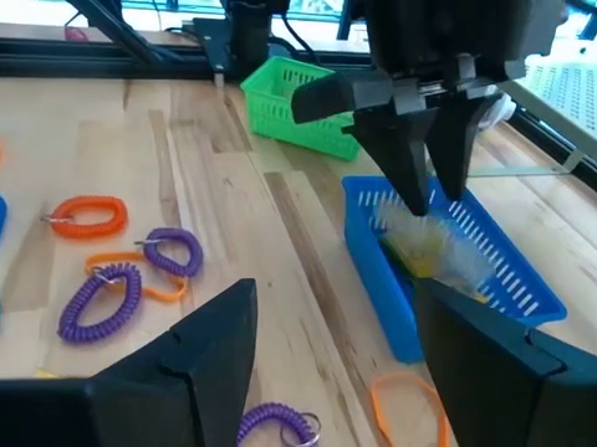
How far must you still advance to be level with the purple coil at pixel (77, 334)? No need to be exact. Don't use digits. Eleven centimetres
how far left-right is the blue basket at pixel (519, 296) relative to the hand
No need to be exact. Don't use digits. Right fourteen centimetres
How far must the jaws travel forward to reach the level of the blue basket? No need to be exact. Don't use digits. Sixteen centimetres
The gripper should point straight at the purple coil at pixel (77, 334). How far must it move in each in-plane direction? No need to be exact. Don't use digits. Left fifteen centimetres / down ten centimetres
